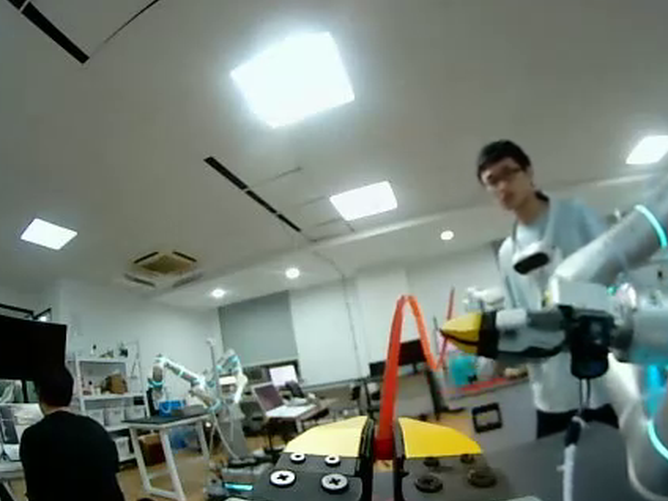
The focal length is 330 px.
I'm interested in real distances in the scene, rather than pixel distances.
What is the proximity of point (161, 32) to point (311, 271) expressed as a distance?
404.0 cm

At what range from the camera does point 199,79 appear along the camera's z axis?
1.631m

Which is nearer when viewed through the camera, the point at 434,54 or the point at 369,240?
the point at 434,54

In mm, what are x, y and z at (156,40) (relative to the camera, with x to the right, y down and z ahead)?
(-948, -1072, 1279)

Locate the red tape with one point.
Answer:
(396, 344)

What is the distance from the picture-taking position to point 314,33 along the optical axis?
1467 millimetres

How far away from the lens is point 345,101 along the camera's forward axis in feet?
6.481

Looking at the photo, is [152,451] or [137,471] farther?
[152,451]

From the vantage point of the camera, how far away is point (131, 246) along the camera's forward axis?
333.9cm

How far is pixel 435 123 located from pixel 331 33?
116.9 centimetres

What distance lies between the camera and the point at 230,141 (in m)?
2.224

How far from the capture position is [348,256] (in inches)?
183.03

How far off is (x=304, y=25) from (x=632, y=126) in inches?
130.01

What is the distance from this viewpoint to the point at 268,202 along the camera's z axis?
3.150 m

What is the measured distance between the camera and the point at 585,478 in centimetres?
35.2

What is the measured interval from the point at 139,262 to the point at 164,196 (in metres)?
1.590

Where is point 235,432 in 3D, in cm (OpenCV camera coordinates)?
(-94.6, 159.5, 260.2)

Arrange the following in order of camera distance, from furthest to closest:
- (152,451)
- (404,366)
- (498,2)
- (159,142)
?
(404,366), (152,451), (159,142), (498,2)
